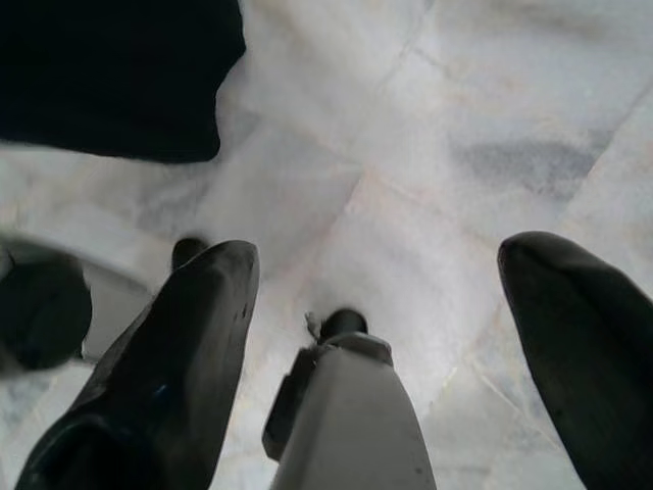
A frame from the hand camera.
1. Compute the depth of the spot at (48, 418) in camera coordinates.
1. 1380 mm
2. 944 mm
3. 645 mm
3
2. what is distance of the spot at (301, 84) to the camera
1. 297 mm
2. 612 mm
2
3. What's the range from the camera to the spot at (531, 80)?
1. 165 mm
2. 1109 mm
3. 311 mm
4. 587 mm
4
